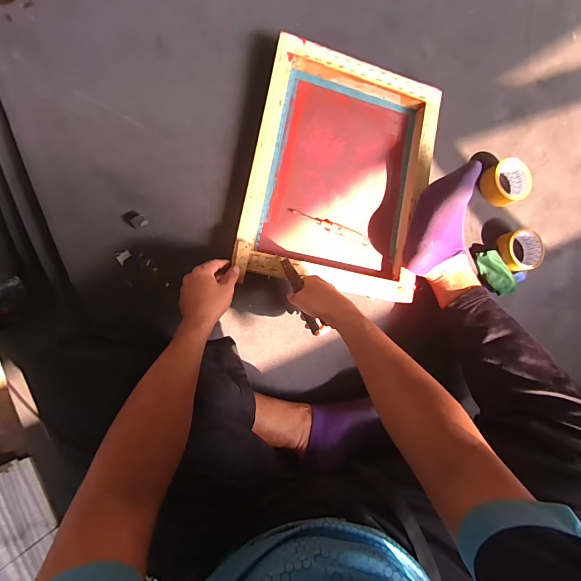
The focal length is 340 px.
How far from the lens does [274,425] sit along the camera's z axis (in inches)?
22.95

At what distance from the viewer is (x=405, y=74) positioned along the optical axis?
2.357 feet

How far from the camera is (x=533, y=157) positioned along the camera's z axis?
783mm

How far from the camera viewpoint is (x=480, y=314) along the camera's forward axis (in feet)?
1.965

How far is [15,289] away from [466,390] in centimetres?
76.2

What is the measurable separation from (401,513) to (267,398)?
0.866ft

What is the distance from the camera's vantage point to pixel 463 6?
75.7cm

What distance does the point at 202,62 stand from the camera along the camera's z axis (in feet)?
2.156

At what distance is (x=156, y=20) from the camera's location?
0.649m

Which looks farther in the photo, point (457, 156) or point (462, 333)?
point (457, 156)

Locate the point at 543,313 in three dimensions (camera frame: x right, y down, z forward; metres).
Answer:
(0.591, 0.053, 0.791)

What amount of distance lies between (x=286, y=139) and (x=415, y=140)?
10.87 inches

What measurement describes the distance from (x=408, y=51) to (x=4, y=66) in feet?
2.547

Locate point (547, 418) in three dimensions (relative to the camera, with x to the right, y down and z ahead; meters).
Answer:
(0.390, 0.194, 0.513)

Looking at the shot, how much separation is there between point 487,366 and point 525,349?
0.064 m

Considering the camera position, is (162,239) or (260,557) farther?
(162,239)

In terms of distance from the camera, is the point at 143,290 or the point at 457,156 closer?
the point at 143,290

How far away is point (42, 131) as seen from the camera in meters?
0.595

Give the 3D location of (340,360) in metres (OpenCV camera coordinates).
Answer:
(0.097, 0.137, 0.659)

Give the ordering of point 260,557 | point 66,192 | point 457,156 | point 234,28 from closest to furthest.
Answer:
1. point 260,557
2. point 66,192
3. point 234,28
4. point 457,156

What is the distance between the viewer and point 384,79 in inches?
27.04

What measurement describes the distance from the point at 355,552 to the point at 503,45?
41.10 inches

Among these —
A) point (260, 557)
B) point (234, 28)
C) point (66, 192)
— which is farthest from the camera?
point (234, 28)
